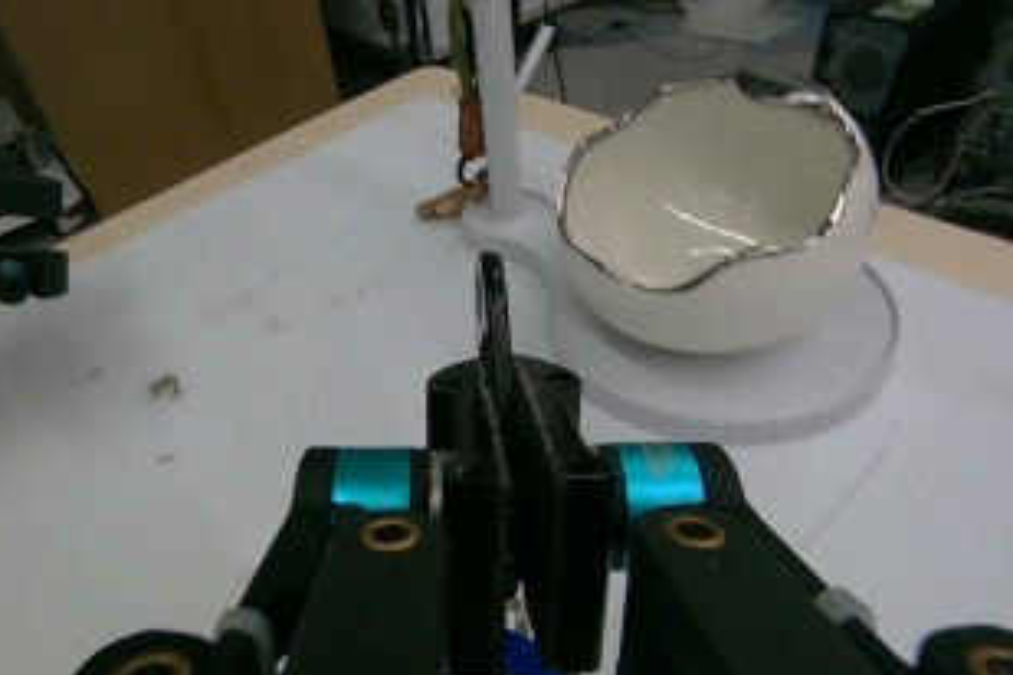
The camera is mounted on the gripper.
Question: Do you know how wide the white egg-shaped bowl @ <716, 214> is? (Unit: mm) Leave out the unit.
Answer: 128

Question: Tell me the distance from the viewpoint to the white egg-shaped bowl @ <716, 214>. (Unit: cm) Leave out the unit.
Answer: 36.1

